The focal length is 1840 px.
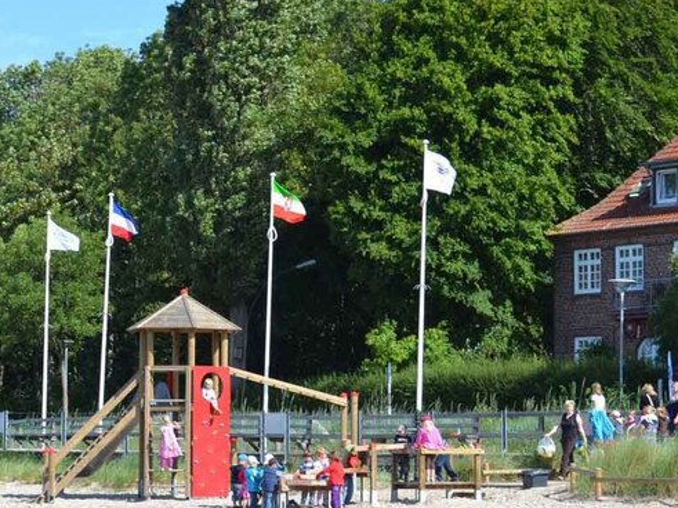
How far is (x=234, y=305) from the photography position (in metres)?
59.9

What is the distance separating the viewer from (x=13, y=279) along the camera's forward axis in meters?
67.2

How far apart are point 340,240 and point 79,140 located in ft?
59.1

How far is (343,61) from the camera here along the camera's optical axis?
71.2 m

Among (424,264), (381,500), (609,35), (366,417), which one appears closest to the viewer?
(381,500)

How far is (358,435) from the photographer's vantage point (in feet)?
121

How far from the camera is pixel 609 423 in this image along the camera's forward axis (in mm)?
36841

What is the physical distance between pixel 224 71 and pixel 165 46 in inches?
115

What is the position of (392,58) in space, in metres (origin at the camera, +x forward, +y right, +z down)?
(59.45, 1.71, -6.26)

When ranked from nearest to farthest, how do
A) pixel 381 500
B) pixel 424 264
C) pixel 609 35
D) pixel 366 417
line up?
pixel 381 500 < pixel 366 417 < pixel 424 264 < pixel 609 35

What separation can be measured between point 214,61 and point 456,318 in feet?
36.6

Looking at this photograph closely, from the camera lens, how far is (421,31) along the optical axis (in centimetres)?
5935

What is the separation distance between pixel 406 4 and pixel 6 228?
2186 centimetres

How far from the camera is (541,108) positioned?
60281mm

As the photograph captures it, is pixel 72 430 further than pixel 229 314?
No

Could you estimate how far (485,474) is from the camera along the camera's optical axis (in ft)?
113

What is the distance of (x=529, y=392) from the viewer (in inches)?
2051

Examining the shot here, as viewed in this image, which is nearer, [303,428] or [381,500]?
[381,500]

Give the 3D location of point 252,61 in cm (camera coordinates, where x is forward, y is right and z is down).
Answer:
(5836, -275, -610)

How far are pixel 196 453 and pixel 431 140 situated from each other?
988 inches

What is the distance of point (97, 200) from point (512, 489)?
37.5 meters

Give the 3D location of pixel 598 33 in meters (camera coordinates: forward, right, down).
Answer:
(62.88, 8.62, -7.37)

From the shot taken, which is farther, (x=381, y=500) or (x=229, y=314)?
(x=229, y=314)
